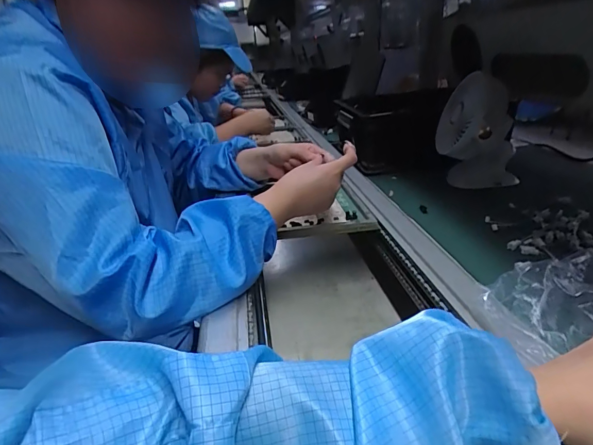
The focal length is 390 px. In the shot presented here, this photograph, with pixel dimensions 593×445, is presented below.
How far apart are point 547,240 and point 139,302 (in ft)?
1.643

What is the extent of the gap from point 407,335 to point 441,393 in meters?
0.038

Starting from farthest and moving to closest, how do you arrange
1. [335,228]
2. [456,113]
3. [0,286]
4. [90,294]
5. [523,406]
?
[456,113] > [335,228] > [0,286] > [90,294] > [523,406]

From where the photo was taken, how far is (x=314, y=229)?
60.5 centimetres

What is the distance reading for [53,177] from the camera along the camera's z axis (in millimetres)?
373

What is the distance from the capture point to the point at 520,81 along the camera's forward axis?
1.892ft

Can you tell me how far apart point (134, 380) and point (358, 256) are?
563 millimetres

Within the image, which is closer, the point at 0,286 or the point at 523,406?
the point at 523,406

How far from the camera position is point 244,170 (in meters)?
0.737

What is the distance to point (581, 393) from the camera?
23.1 cm

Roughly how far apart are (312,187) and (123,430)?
1.270ft

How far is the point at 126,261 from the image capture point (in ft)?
1.200

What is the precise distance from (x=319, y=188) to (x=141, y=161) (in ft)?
0.955

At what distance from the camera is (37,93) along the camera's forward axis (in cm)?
39.4

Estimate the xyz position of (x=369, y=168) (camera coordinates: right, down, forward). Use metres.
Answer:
(0.154, -0.114, 0.843)

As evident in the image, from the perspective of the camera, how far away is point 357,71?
1.212m

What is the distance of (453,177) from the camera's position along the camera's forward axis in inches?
29.34

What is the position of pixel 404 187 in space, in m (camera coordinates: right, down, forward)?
(0.217, -0.071, 0.797)

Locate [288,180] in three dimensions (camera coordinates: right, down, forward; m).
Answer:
(-0.012, -0.058, 0.544)

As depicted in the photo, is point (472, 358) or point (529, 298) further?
point (529, 298)

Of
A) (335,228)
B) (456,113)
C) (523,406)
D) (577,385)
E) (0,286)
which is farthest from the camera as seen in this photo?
(456,113)

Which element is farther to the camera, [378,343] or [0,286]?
[0,286]

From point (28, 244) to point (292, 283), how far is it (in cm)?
41.2
